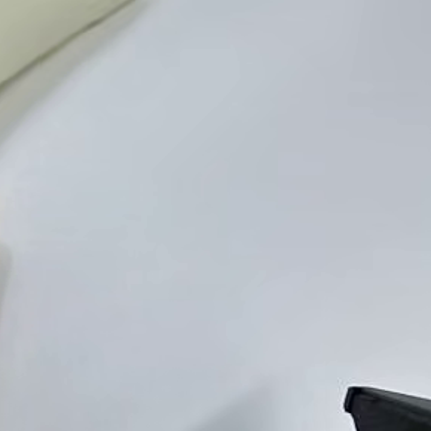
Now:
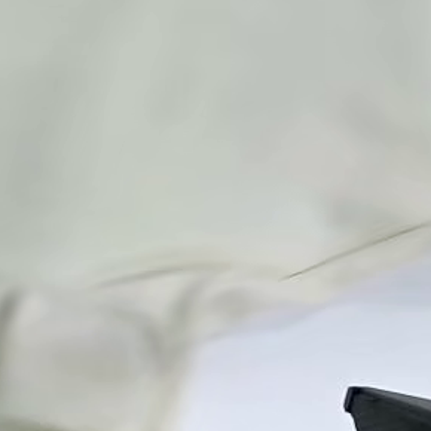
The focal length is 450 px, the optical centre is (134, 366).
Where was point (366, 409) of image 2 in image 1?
on the gripper
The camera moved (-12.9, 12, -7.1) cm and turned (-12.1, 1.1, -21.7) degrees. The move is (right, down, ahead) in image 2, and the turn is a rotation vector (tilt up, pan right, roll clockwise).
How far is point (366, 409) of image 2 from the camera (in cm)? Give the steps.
Match in image 1: it moves with the camera, so can't triangulate
Depth ≈ 9.3 cm
